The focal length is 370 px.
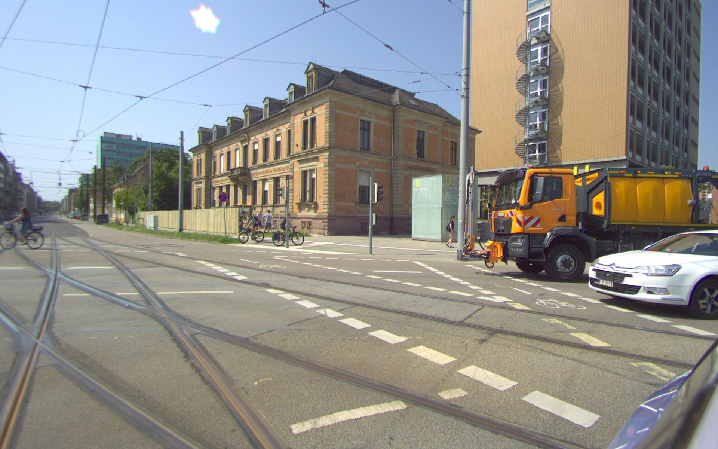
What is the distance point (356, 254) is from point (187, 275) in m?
8.71

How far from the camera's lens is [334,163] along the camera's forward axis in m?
28.6

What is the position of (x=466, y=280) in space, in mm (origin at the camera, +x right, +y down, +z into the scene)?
(2829, 1462, 9331)

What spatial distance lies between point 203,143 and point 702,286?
52927 mm

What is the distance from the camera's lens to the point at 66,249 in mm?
15174

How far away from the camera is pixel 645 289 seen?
20.4ft

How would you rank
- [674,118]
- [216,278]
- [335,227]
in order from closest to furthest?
[216,278]
[335,227]
[674,118]

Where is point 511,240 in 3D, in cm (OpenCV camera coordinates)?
(442, 54, 1047)

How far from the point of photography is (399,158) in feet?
106

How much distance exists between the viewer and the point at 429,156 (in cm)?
3469

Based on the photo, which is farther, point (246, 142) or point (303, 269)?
point (246, 142)

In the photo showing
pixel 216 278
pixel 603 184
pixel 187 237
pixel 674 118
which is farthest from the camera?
pixel 674 118

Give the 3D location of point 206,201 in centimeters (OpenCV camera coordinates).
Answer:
(-2046, -243, 5128)

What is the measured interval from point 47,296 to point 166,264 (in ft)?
15.0

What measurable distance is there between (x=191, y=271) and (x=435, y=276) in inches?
258

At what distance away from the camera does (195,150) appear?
5441 cm

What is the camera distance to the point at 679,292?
5.97 meters

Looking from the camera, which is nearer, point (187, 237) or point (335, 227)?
point (187, 237)

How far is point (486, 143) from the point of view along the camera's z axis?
159 ft

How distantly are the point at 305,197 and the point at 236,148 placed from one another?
1810 cm

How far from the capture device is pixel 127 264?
36.1 ft

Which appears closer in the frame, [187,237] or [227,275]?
[227,275]

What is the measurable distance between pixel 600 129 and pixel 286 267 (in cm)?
4061
